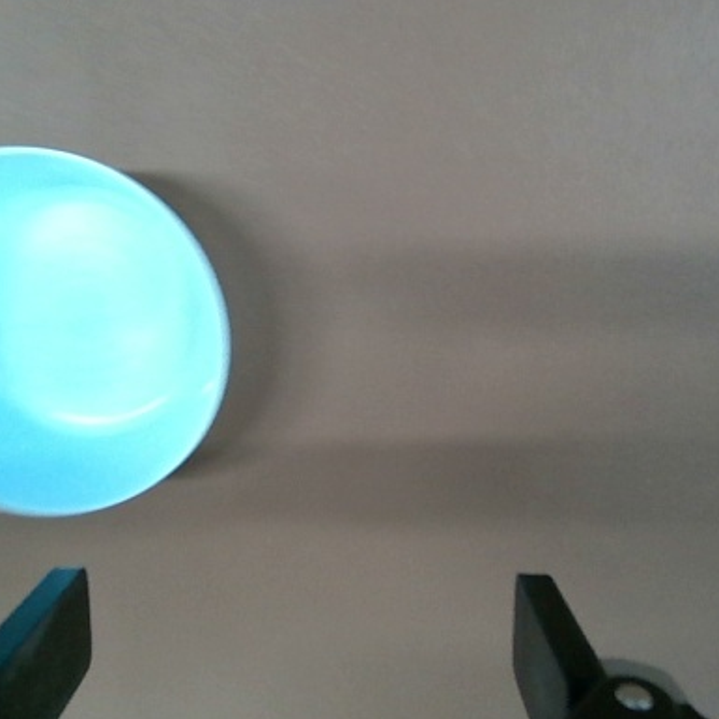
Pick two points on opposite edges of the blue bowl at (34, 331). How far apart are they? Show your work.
Real size ≈ 12.0 cm
Edges: (32, 148), (32, 514)
Size in the image = 514 - 148 = 366 px
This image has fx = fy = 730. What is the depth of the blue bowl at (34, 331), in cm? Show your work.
Depth = focal length · real size / size in the image = 730 · 12.0 / 366 = 23.9 cm
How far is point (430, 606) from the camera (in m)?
0.300
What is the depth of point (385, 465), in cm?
28.5
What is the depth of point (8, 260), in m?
0.254
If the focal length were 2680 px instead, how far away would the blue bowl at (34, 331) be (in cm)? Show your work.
Depth = focal length · real size / size in the image = 2680 · 12.0 / 366 = 87.9 cm
